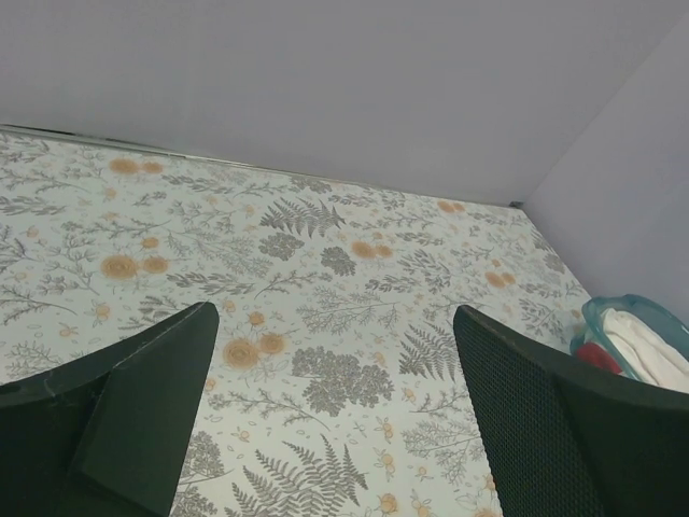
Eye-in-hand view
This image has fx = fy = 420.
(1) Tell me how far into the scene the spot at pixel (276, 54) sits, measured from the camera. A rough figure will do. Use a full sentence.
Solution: Measured from the camera, the spot at pixel (276, 54) is 65 cm away.
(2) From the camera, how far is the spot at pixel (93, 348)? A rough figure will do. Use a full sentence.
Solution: From the lens, the spot at pixel (93, 348) is about 42 cm away.
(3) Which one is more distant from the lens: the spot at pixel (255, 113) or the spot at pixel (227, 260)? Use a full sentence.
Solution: Comparing the spot at pixel (227, 260) and the spot at pixel (255, 113), the more distant object is the spot at pixel (255, 113).
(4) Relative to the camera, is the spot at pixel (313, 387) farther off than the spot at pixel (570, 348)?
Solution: nope
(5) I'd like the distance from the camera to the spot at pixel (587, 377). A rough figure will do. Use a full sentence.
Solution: Seen from the camera, the spot at pixel (587, 377) lies at a depth of 8 cm.
